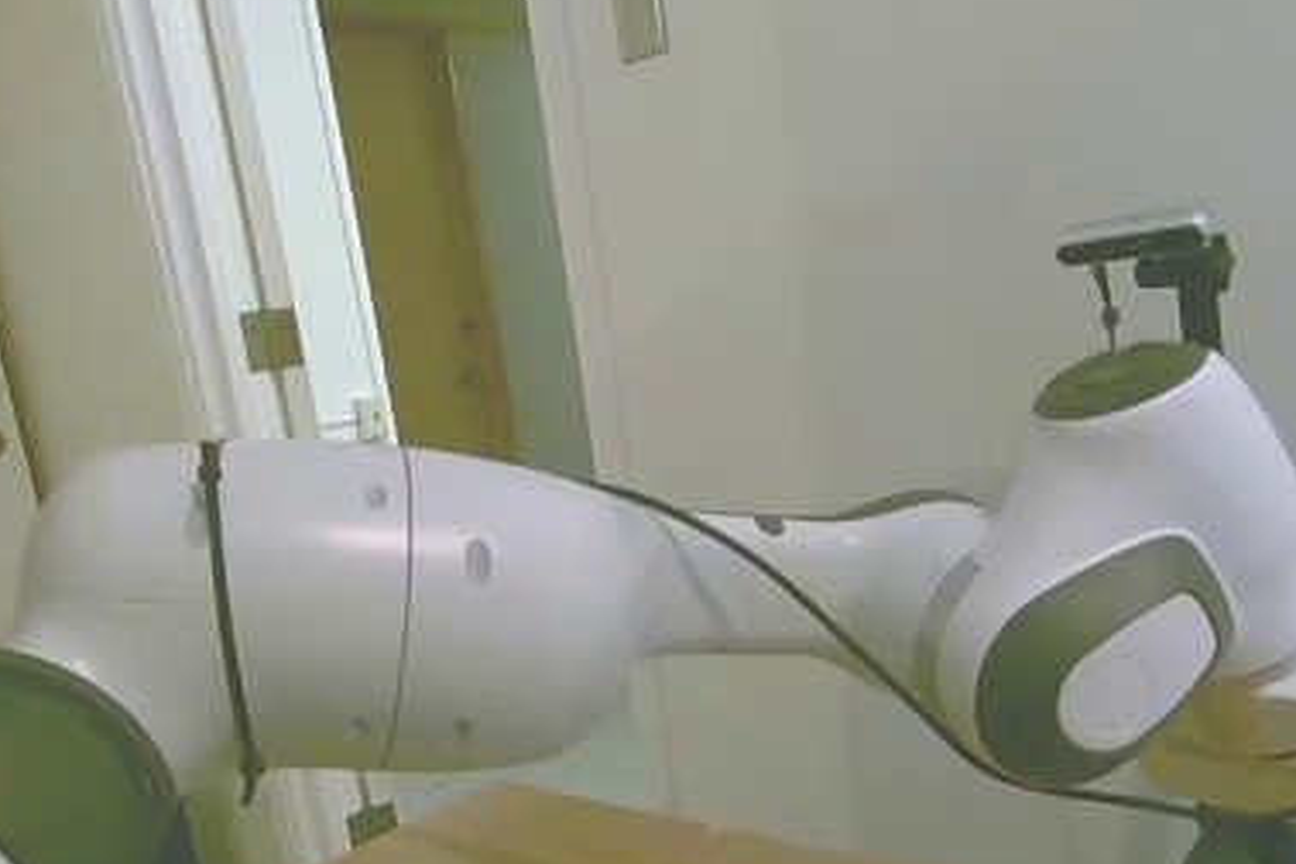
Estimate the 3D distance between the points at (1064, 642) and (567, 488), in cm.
18.8
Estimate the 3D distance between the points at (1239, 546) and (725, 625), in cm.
20.5
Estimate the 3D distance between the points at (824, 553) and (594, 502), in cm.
16.6
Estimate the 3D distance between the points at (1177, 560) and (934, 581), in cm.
9.5
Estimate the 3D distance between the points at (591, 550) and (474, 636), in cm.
5.0
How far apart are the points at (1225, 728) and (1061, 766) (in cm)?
10.6
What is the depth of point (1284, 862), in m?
0.678
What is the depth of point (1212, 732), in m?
0.576
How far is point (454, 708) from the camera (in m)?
0.412
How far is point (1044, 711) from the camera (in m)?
0.493
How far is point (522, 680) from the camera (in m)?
0.416
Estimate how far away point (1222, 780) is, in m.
0.649
